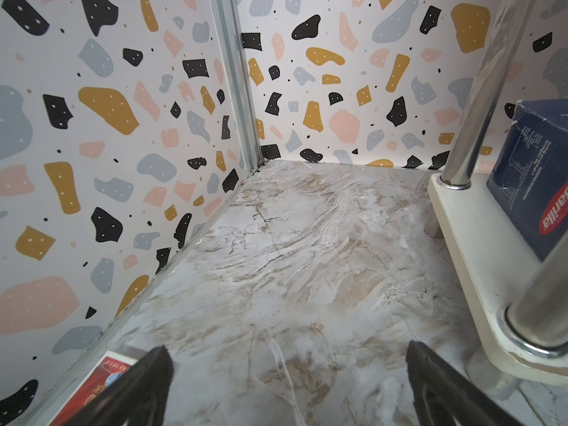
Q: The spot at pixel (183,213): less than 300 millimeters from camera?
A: no
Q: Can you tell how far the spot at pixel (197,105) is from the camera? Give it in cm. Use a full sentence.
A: From where the picture was taken, the spot at pixel (197,105) is about 39.6 centimeters away.
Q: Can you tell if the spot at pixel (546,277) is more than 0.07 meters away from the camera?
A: yes
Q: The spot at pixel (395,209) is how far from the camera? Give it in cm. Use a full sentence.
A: The z-distance from the camera to the spot at pixel (395,209) is 33.0 centimeters.
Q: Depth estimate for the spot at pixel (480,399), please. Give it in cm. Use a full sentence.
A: The estimated depth of the spot at pixel (480,399) from the camera is 6.2 centimeters.
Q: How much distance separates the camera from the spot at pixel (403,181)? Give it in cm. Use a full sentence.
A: The spot at pixel (403,181) sits 38.5 centimeters from the camera.
